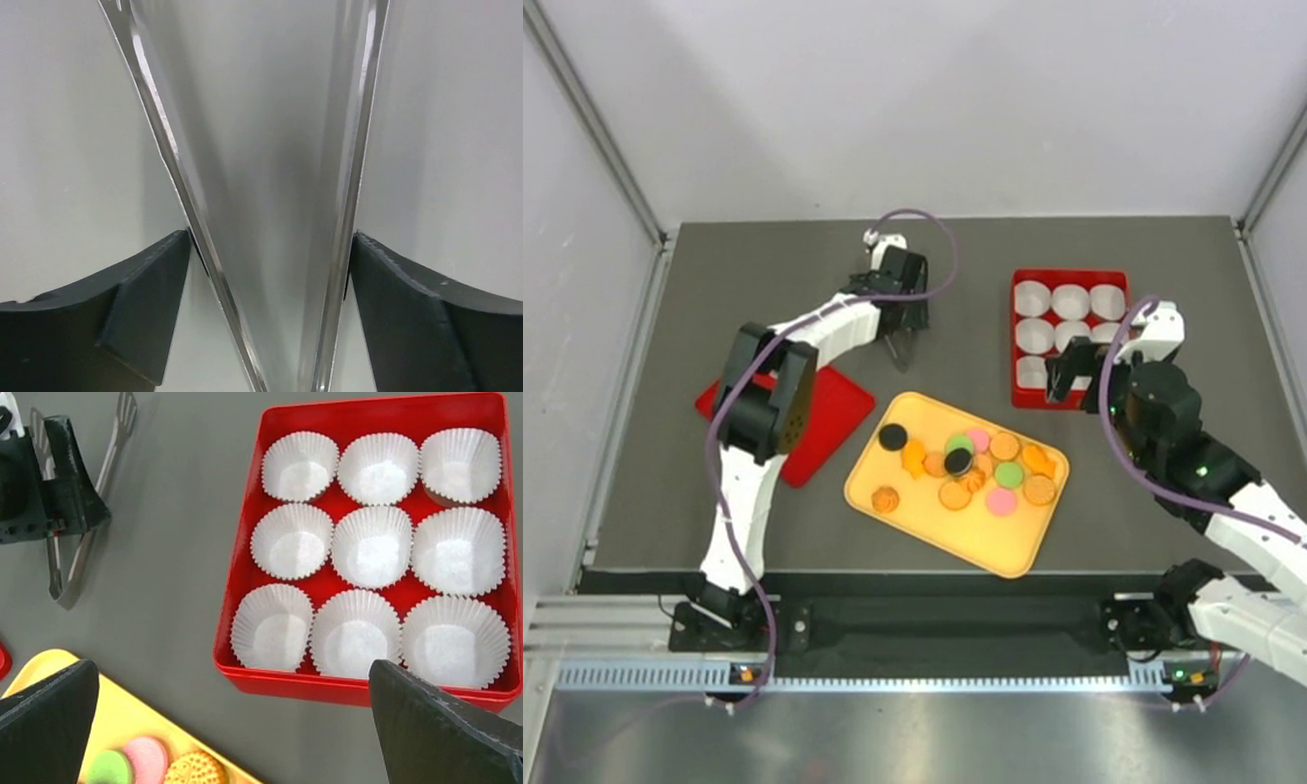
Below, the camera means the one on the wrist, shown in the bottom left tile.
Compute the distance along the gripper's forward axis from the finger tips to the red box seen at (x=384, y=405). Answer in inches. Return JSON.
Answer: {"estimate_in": 12.2}
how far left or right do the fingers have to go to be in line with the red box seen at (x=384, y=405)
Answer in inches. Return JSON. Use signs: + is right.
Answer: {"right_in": 5.0}
